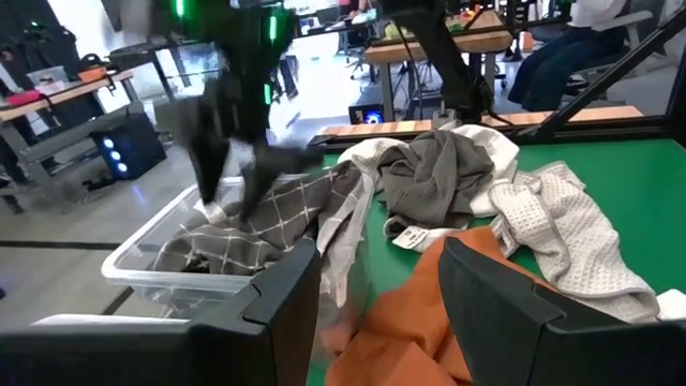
[request] Lateral offset, tool tip to the orange towel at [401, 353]? Roughly is fine. Reply in plain English.
[reply] Seen from the wrist camera, the orange towel is offset from the fingertips by 4 cm right.
[request] After going 40 cm forward, am I still short of the orange towel?
[reply] no
[request] wrist cam: the orange towel above or below the jaws' center line, how far
Roughly is fine. Reply in plain English.
[reply] In gripper coordinates, the vertical delta from the gripper's pointing axis to the orange towel is 21 cm down.
